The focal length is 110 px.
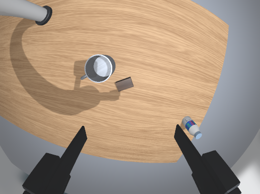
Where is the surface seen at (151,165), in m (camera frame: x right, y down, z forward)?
(0.361, 1.143, 1.569)

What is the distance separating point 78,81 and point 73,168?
2.159 metres

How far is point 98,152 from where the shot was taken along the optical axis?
520 millimetres

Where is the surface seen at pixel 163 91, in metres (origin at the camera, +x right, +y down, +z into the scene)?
(0.127, -0.020, 0.405)

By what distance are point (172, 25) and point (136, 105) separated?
332 millimetres

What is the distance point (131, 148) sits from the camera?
20.09 inches

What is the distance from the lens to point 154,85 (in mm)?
396

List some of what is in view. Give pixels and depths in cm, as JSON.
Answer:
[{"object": "mug", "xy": [99, 68], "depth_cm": 36.5}, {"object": "block", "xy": [124, 84], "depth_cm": 36.8}, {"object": "bottle", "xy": [191, 127], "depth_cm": 37.9}]

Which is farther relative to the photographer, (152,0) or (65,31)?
(65,31)

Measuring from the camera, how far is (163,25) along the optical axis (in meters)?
0.317

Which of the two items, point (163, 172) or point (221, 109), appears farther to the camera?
point (163, 172)

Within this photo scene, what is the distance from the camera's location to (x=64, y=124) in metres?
0.454

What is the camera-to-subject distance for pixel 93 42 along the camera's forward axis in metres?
0.335

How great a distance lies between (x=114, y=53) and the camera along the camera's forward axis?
13.84 inches

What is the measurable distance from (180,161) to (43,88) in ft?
6.958

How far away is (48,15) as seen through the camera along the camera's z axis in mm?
263

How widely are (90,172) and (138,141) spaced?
1.890 meters
